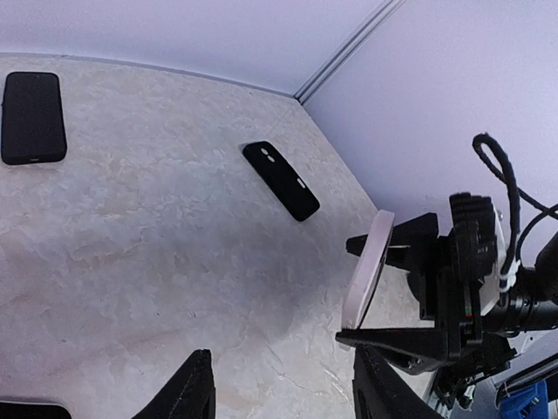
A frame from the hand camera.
How far off is the pink phone case at pixel 365,267 from whoever took this picture? 179 mm
Is the spot at pixel 192,403 nearer to the point the photo was taken from than the spot at pixel 41,257? Return a boolean. true
Which is closer to where the photo was taken from, the spot at pixel 477,220 or the spot at pixel 105,360? the spot at pixel 477,220
Determine whether the spot at pixel 452,85 or the spot at pixel 84,330 is closer to the camera. the spot at pixel 84,330
Tell me how far into the scene the spot at pixel 318,223 sits, measured from the camera. 509 mm
